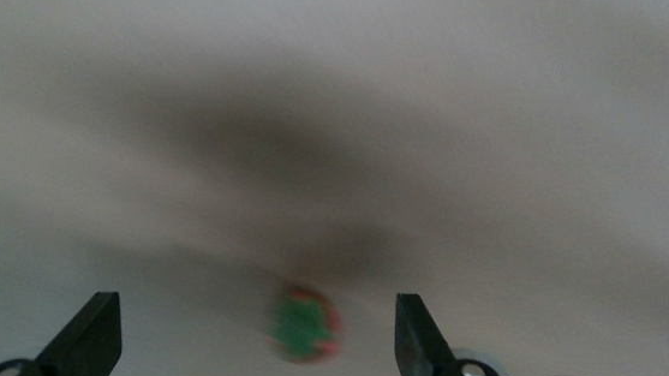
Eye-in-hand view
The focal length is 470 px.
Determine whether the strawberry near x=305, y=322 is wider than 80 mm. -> No
